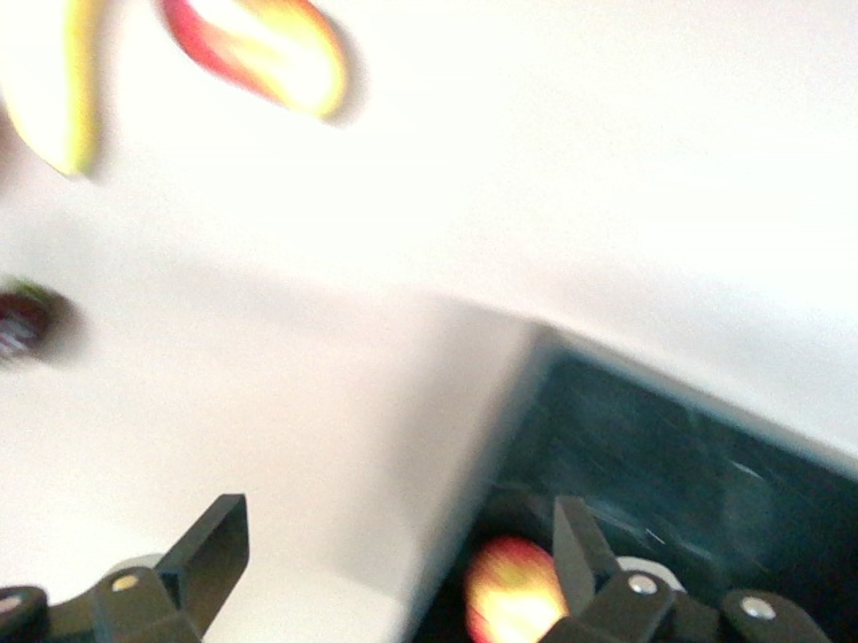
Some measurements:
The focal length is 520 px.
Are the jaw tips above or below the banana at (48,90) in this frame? below
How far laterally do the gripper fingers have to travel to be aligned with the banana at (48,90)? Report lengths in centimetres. 25.6 cm to the left
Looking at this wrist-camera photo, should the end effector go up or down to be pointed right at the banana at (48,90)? up
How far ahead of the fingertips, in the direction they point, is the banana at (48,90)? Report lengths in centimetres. 21.1 cm
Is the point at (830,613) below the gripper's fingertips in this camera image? yes
